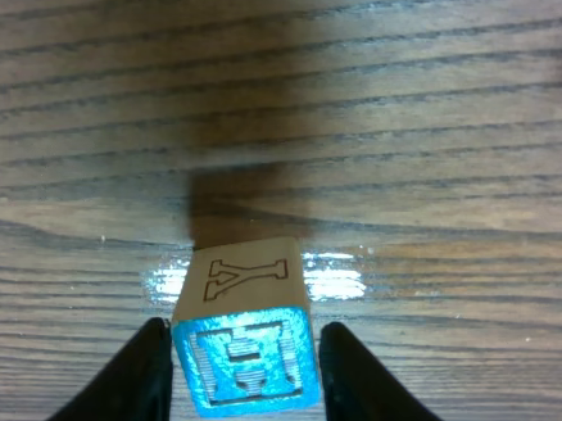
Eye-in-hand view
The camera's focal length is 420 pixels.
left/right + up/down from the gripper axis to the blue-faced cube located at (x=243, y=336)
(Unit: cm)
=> left: 0.3, up: 0.6
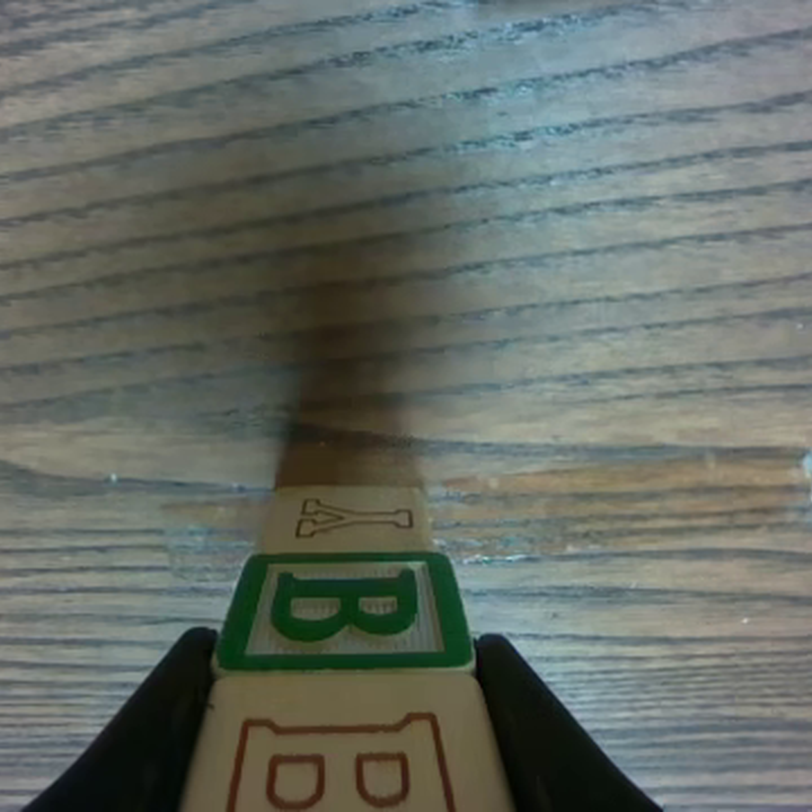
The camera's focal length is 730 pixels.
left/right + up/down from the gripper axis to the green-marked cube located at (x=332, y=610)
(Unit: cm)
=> left: 0.4, up: 1.0
